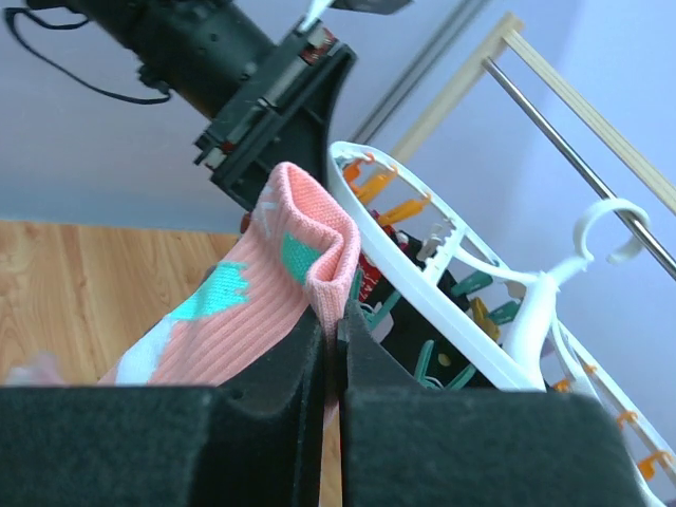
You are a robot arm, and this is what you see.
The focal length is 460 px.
Please tell me whether the point at (244, 288) or the point at (475, 141) is farther from the camera.
The point at (475, 141)
Let me know the depth of the point at (184, 128). I need it in mm.
720 mm
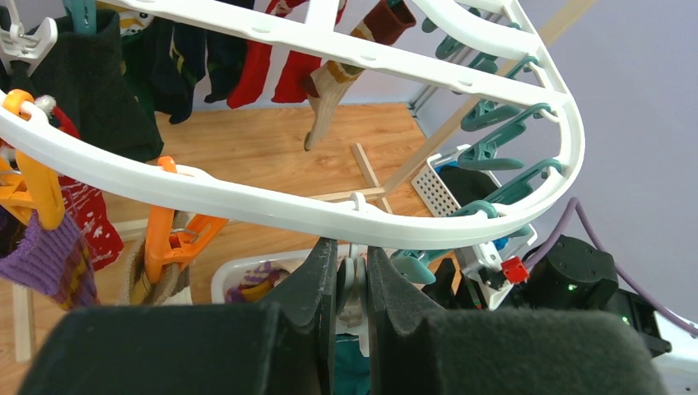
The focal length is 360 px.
Please tell me whether the point at (491, 35) or the point at (318, 249) is farther from the camera.
The point at (491, 35)
Let me know the depth of the point at (465, 334). I need it in mm.
33 mm
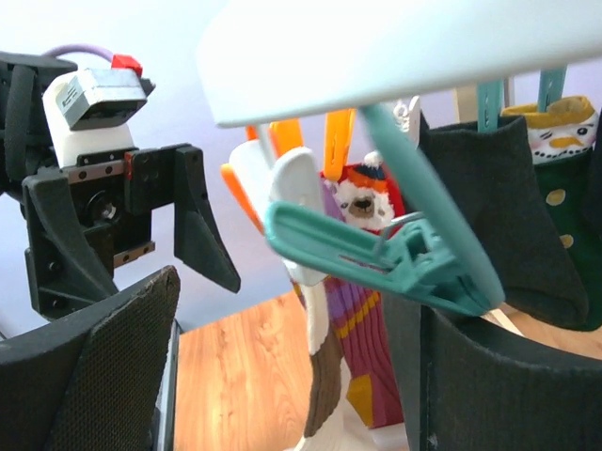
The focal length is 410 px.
Please tell me whether the point at (55, 84) or the point at (118, 387) is farther from the camera.
The point at (55, 84)
Let me know the depth of the point at (255, 383). I need it in mm.
615 mm
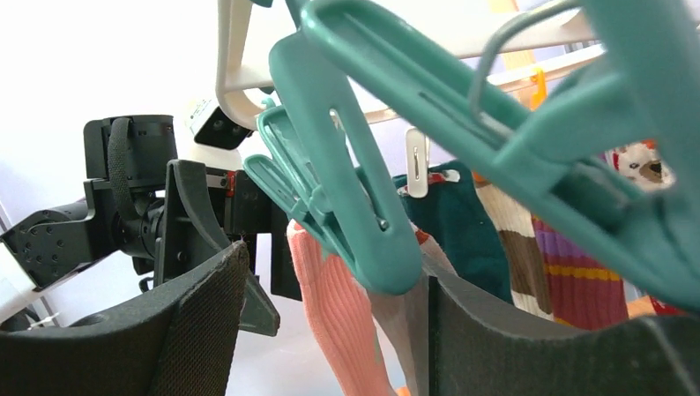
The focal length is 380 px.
Please tell me whether the point at (473, 198) or the point at (123, 56) is farther from the camera.
The point at (123, 56)
Let me know the depth of the point at (149, 229). I need it in mm.
296 mm
